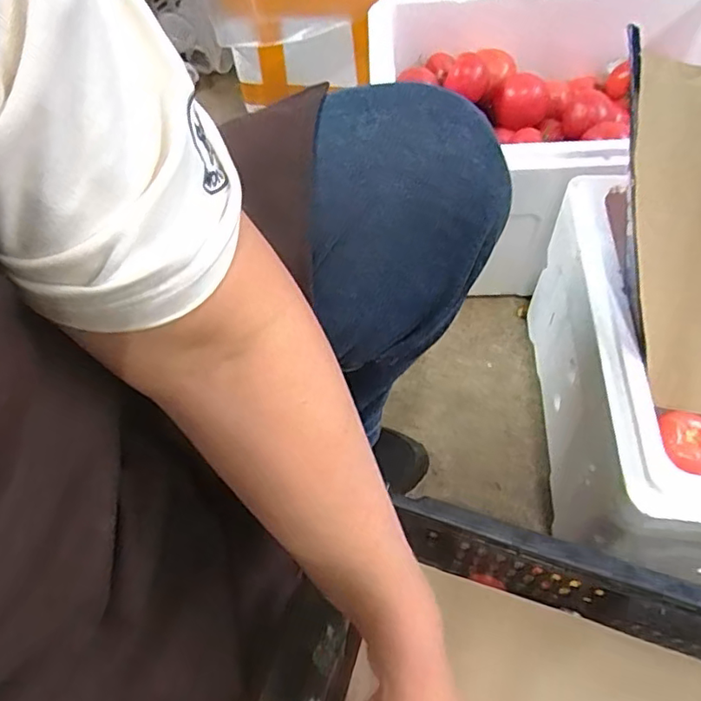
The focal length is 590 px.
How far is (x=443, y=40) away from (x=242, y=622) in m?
0.80

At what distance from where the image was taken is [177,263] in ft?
0.72

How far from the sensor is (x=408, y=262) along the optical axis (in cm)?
33.1

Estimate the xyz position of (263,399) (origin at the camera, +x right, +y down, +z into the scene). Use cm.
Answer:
(-4.3, 2.4, 28.6)

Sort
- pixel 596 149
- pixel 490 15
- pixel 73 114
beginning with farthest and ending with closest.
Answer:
1. pixel 490 15
2. pixel 596 149
3. pixel 73 114

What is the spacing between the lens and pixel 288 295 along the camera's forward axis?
11.31 inches

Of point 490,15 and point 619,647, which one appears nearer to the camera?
point 619,647

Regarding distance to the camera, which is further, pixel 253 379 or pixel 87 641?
pixel 87 641

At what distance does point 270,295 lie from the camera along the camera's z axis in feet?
0.90

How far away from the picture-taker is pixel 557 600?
0.53 meters

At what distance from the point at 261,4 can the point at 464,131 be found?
0.74 m

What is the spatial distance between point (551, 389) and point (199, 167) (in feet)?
1.85

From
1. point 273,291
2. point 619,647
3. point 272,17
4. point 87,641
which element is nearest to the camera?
point 273,291

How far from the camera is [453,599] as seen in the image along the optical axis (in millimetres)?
519

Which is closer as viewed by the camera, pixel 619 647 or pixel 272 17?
pixel 619 647

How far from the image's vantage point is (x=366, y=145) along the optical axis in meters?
0.33

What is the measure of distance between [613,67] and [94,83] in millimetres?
924

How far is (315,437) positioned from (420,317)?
103mm

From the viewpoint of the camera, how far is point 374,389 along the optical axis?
454mm

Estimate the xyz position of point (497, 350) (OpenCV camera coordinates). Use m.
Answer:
(0.202, -0.001, 0.807)

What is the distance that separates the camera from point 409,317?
350 millimetres

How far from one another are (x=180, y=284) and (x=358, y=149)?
0.15 meters

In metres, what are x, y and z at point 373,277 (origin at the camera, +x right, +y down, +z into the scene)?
(0.013, -0.042, 0.331)
